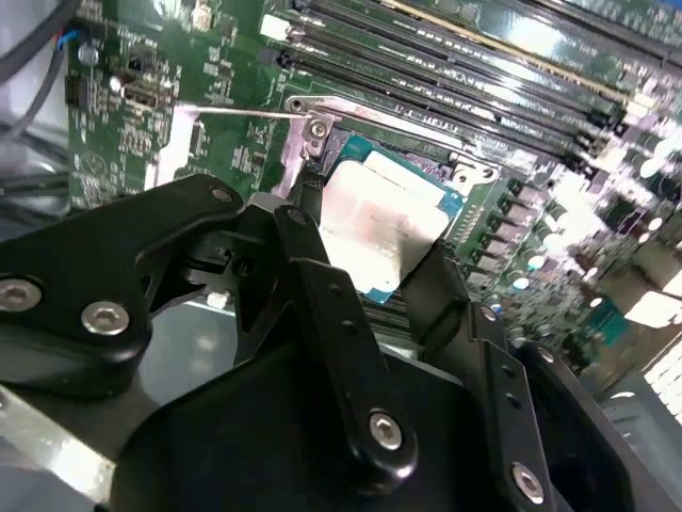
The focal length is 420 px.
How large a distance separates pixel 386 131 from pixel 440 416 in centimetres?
13.9

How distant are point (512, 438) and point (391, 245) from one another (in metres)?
0.08

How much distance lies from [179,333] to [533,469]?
0.616ft

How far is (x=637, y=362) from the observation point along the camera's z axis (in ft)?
0.73

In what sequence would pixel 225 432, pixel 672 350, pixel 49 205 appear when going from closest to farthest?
pixel 225 432 → pixel 672 350 → pixel 49 205

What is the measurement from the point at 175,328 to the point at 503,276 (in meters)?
0.18

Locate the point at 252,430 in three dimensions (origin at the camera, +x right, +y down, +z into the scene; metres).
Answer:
(-0.012, 0.025, 0.060)

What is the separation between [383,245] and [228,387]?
0.09m

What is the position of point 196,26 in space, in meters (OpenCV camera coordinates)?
(-0.057, -0.091, 0.168)

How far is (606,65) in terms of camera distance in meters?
0.17

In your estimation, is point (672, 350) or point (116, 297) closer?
point (116, 297)

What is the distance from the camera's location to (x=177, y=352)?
20.8 centimetres

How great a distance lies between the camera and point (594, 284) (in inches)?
9.17

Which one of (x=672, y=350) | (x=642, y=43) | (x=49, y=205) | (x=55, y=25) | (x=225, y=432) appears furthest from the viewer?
(x=49, y=205)

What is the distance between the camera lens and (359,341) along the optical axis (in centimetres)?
7.6

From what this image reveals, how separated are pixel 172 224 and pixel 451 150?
0.14m

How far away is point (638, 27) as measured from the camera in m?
0.16

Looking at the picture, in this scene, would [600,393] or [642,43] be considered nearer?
[642,43]

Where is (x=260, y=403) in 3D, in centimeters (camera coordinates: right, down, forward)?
(-1.2, 2.3, 6.5)

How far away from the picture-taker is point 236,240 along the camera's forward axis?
0.10 meters

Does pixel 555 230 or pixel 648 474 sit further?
pixel 555 230

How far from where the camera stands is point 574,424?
93 millimetres

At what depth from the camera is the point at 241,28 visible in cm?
16.8
